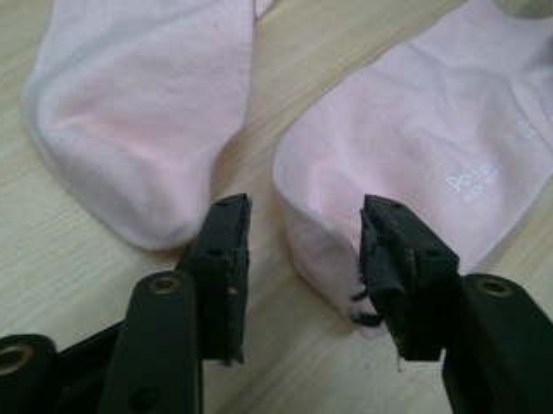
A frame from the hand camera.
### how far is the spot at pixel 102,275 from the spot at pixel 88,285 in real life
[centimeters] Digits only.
0.5

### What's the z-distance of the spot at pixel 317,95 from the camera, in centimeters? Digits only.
15.1

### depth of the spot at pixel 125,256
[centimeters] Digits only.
11.6

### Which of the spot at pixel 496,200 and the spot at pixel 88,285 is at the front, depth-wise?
spot at pixel 88,285

